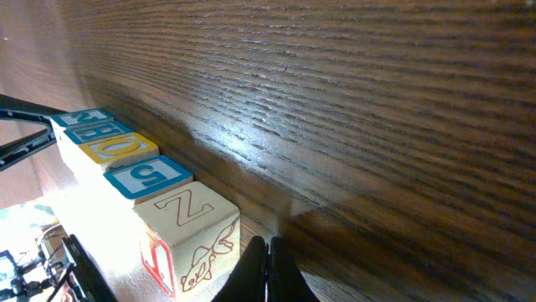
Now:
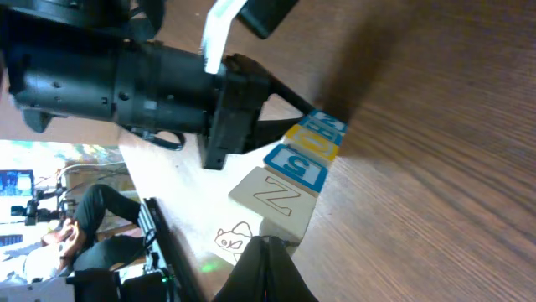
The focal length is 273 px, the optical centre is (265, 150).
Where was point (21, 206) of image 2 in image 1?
[6, 289]
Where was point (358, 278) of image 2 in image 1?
hidden
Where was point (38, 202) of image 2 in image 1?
[21, 278]
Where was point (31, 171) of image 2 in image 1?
[7, 251]
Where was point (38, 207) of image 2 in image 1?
[25, 282]
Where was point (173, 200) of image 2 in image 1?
[78, 229]
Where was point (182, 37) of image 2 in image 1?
[15, 68]
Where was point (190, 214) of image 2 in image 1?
[87, 237]
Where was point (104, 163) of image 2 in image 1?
hidden
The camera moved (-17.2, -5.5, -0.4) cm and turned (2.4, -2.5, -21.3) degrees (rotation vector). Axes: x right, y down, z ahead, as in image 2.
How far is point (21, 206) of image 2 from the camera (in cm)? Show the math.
Same point in image 1: (6, 289)
Lens distortion: small
With the camera's turn undone = (6, 289) rotated by (-2.4, 2.5, 21.3) degrees = (-9, 198)
Shift in x = -9 - 21 = -30 px
Pixels from centre = -9 - 265 = -274 px
Depth = (focal length * move right - pixels from centre * move ahead) / shift = (273 * (-17.2) - (-274) * (-0.4)) / (-30) = (-4695.6 - 109.6) / (-30) = -4805.2 / (-30) = 160.2 cm
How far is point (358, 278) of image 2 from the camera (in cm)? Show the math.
Same point in image 1: hidden, so can't triangulate
Estimated depth: about 20.9 cm
